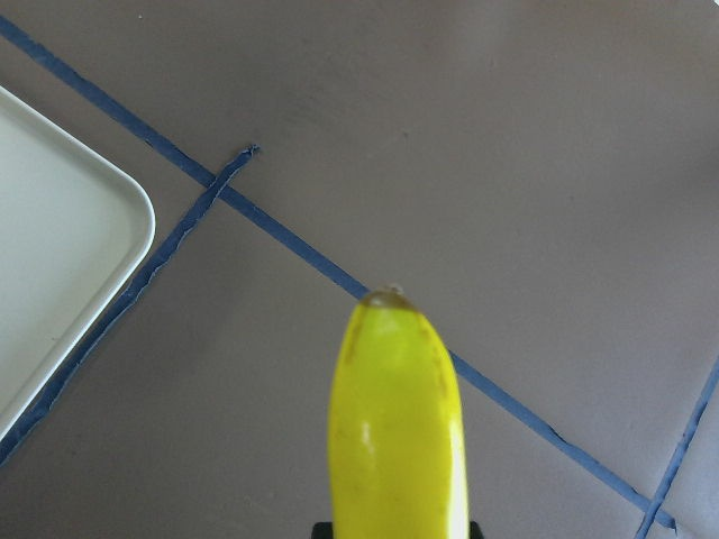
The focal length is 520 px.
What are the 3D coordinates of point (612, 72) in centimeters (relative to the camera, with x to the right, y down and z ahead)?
(20.4, -16.2, 42.1)

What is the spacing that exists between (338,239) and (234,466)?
158 mm

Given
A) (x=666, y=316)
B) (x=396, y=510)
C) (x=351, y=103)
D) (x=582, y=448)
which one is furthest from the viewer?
(x=666, y=316)

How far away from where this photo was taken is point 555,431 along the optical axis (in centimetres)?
38.4

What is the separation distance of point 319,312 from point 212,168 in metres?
0.11

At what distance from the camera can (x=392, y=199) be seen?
363 millimetres

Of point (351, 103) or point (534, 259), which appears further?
point (534, 259)

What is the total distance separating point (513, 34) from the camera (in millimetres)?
399

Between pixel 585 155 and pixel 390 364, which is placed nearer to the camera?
pixel 390 364

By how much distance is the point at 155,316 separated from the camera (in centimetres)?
31.6

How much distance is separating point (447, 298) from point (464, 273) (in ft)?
0.07

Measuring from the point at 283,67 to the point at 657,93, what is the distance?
0.31 m

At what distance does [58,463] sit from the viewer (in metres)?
0.30

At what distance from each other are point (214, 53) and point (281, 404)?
0.23 meters

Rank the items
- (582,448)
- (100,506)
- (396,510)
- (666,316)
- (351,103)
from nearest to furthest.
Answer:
1. (396,510)
2. (100,506)
3. (351,103)
4. (582,448)
5. (666,316)

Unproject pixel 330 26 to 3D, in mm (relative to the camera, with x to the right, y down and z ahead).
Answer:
(-20, -170, 360)

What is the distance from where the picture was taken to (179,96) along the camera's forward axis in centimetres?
32.9

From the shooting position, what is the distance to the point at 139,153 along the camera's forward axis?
32.0cm

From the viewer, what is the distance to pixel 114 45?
1.053 feet

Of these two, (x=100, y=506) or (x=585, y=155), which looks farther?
(x=585, y=155)

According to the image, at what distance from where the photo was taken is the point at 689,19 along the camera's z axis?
44.7 centimetres

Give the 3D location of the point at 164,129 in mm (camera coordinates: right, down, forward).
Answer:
(-122, -89, 325)

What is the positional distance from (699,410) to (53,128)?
50.6 cm
